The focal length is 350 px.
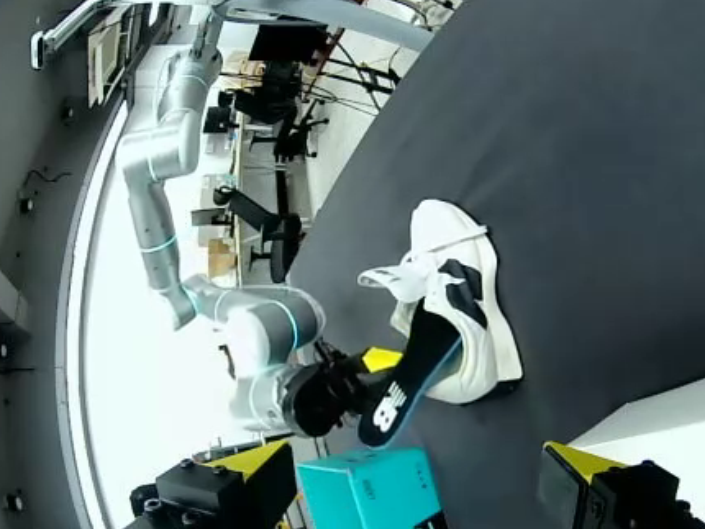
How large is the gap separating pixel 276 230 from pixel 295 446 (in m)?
2.069

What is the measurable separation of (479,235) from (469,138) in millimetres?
159

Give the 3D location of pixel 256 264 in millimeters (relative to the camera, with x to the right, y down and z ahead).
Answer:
(-1002, -21, 3523)

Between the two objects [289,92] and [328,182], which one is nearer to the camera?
[328,182]

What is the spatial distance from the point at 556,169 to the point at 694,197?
16.8 centimetres

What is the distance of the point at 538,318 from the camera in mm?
358

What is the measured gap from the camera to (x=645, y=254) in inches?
9.58

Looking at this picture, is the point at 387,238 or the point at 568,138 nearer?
the point at 568,138

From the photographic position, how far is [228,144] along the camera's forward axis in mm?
4415

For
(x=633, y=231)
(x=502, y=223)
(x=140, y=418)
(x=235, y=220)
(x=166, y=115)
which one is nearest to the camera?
(x=633, y=231)

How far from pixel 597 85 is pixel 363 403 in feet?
1.589

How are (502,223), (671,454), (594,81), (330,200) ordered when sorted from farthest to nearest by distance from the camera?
(330,200), (502,223), (594,81), (671,454)

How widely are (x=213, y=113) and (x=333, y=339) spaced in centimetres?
443.1

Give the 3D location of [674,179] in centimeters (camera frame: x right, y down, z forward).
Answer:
(29.0, -9.8, 21.2)

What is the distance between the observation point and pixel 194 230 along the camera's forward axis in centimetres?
369.2

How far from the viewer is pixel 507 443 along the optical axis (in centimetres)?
38.4

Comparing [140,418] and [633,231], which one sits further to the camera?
[140,418]

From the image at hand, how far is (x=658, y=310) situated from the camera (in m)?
0.227

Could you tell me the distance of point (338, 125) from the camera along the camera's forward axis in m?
2.974

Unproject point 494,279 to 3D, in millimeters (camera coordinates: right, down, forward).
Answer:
(181, 16, 419)

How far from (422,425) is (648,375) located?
0.414m

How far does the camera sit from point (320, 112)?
3474 mm

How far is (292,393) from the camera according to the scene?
1.319 feet
